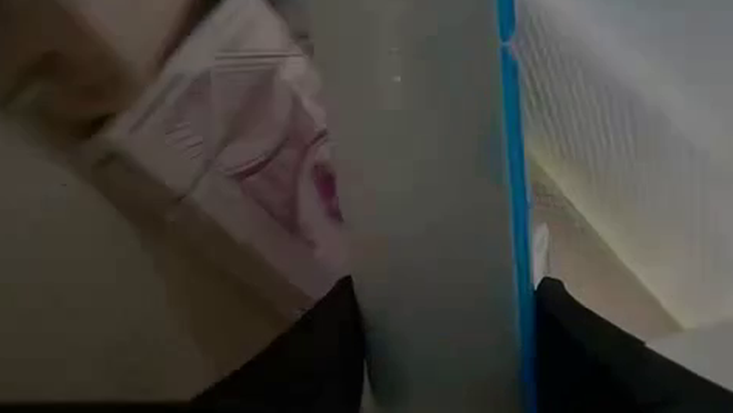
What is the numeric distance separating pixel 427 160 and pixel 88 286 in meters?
0.08

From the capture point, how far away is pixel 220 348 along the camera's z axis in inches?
5.14

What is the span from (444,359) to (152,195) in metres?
0.08

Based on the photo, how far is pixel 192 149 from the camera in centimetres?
13.4

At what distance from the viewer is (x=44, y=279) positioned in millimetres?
106

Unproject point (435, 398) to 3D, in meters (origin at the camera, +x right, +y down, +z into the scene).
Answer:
(0.012, 0.035, 0.089)

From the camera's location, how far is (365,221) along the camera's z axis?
87mm

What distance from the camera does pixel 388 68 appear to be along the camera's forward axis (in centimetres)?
8.3

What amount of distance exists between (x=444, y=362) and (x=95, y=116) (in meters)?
0.10

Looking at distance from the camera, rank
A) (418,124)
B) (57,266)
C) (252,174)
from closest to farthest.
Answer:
(418,124) < (57,266) < (252,174)

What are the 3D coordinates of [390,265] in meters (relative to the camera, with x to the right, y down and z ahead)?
(0.004, 0.010, 0.087)

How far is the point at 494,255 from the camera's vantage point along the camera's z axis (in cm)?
8.4

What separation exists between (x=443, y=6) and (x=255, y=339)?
10.0cm

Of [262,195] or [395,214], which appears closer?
[395,214]

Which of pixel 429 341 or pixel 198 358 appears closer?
pixel 429 341

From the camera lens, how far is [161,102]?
131mm

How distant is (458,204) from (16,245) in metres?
0.09

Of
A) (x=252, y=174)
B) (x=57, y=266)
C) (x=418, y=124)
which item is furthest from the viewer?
(x=252, y=174)

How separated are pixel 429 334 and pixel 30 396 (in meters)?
0.08

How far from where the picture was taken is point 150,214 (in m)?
0.13

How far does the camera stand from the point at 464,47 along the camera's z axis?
3.14 inches

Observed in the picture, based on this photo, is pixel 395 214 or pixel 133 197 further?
pixel 133 197

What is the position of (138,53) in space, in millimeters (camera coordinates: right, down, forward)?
(-56, -38, 127)
